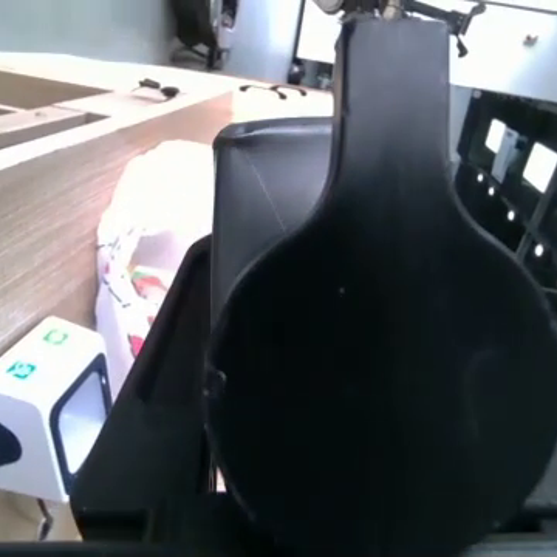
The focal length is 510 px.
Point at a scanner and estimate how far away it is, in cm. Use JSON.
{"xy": [42, 416], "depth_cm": 35.0}
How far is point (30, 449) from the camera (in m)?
0.36
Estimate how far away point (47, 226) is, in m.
0.40
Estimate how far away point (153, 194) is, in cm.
48.9
